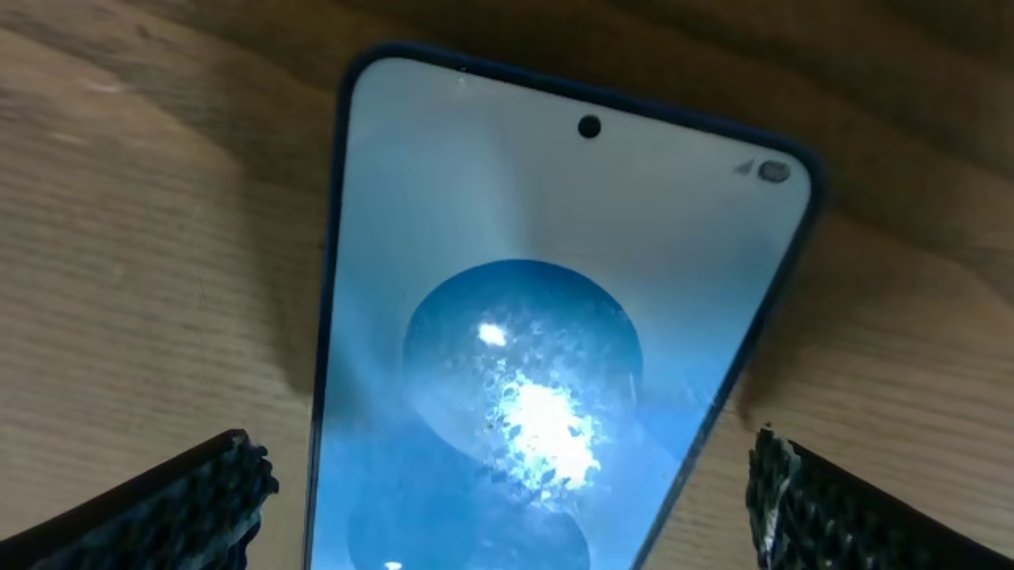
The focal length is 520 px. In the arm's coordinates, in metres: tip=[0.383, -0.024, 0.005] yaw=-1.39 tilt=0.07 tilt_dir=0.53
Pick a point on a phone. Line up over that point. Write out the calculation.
Phone: pixel (539, 317)
Going straight down, the gripper lands at: (507, 443)
Error right in the image ≈ 0.006 m
Error up in the image ≈ 0.028 m
Image right, in the arm's axes = (cos(yaw), sin(yaw)) = (cos(-1.39), sin(-1.39)) = (0.180, -0.984)
Image up, in the arm's axes = (-sin(yaw), cos(yaw)) = (0.984, 0.180)
Move = error right * image right + error up * image up = 0.006 * (0.180, -0.984) + 0.028 * (0.984, 0.180) = (0.029, -0.001) m
Target = tip + move = (0.383, -0.024) + (0.029, -0.001) = (0.412, -0.025) m
Distance to move = sqrt(0.029^2 + (-0.001)^2) = 0.029 m
Lined up before moving (within 0.02 m)? 0.029 >= 0.02, so no
